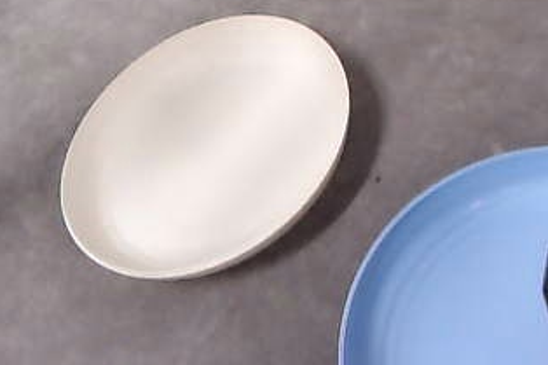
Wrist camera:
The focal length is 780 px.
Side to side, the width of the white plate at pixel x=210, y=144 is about 196 millimeters.
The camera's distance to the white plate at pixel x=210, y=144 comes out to 507 millimeters.
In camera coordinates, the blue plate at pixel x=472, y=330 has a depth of 367 millimeters.
